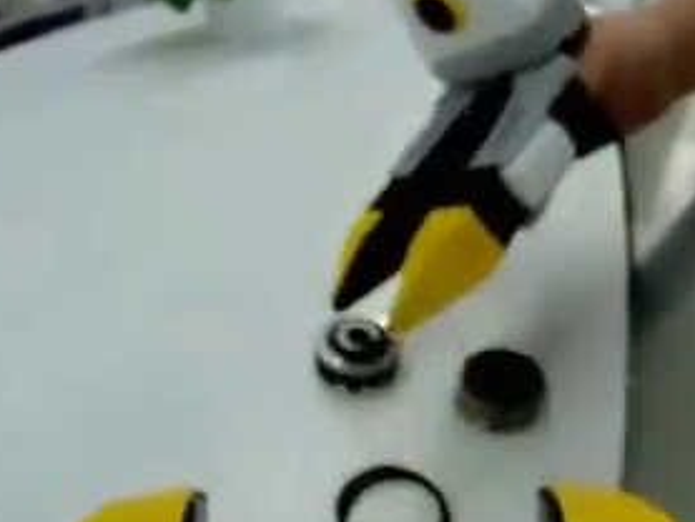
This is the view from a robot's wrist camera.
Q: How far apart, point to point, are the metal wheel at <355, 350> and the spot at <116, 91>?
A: I'd say 56.0 centimetres.
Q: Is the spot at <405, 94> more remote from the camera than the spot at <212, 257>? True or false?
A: True
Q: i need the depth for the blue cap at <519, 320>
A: I don't see any blue cap in this image.
